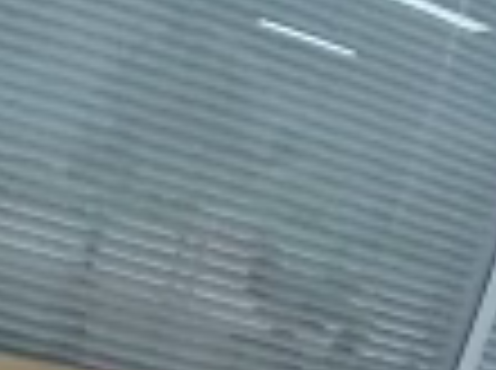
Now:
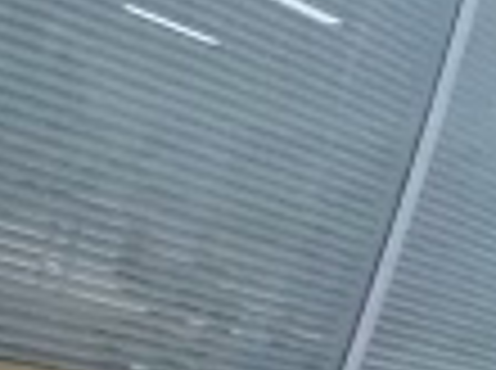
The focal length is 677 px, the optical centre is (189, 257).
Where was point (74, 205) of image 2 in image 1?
[144, 209]
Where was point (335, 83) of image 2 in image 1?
[435, 74]
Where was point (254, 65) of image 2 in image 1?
[341, 56]
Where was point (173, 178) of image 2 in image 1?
[253, 180]
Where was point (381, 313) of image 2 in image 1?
[494, 334]
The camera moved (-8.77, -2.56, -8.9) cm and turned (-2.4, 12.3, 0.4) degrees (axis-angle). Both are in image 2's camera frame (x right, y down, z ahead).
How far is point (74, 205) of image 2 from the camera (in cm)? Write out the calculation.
Same point in image 1: (144, 209)
Lens distortion: small
Corrected for the turn = (144, 209) rotated by (2.4, -12.3, -0.4) degrees = (-7, 179)
Parallax in x = -7 - 74 = -81 px
Pixels from centre = -7 - 189 = -196 px
Depth = (focal length * move right - pixels from centre * move ahead) / parallax = (677 * (-8.77) - (-196) * (-8.9)) / (-81) = (-5937.29 - 1744.4) / (-81) = -7681.69 / (-81) = 94.8 cm
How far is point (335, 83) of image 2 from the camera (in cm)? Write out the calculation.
Same point in image 1: (435, 74)
Lens distortion: too large to triangulate
Estimated depth: about 105.8 cm
